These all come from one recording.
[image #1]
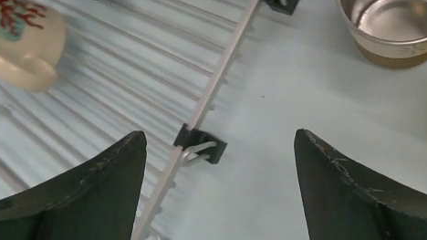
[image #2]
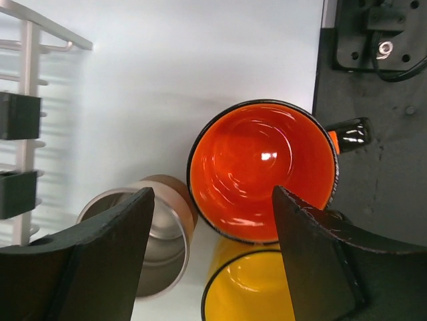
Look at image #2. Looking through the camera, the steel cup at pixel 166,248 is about 23.0 centimeters away.
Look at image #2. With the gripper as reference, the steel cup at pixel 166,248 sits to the left.
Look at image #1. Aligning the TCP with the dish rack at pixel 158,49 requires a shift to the left.
